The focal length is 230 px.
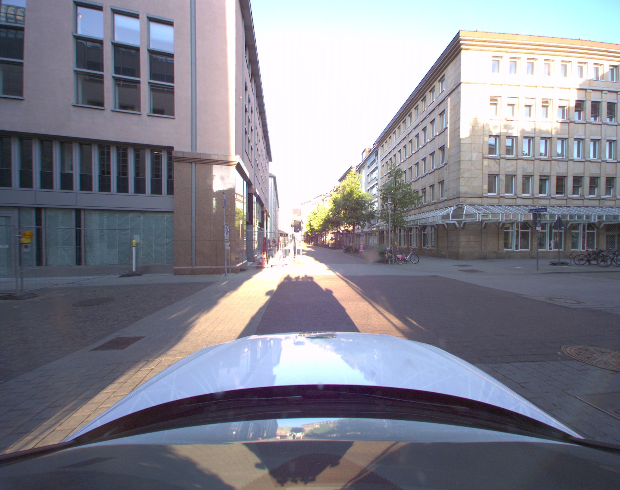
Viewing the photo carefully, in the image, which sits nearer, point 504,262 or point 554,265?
point 554,265

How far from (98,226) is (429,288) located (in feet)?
44.6

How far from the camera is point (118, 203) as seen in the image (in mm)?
10081

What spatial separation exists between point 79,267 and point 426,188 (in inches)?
1007

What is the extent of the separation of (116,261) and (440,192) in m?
23.4

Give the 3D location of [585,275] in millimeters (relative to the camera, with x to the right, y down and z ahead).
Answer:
(12380, 1435, 10574)

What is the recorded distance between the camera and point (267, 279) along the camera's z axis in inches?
369

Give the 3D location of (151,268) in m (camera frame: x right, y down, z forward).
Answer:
(-7.40, 1.13, 10.55)

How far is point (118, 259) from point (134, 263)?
2.63ft

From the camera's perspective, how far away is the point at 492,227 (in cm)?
1830

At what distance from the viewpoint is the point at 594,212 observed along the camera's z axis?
17.7 metres

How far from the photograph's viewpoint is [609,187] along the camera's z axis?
19541mm

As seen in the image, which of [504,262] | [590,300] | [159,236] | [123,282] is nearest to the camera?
[590,300]

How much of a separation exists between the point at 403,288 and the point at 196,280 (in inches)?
307

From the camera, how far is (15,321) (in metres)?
4.74

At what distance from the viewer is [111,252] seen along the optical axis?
403 inches

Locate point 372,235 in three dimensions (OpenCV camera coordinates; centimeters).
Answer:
(1016, -150, 4065)

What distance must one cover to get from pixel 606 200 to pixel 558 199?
4.35m

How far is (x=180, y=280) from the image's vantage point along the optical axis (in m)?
9.11

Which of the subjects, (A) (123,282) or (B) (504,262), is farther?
(B) (504,262)

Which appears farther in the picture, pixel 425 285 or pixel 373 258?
pixel 373 258

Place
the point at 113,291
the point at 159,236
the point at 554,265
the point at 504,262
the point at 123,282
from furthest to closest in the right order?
the point at 504,262 → the point at 554,265 → the point at 159,236 → the point at 123,282 → the point at 113,291

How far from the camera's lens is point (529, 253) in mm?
18555
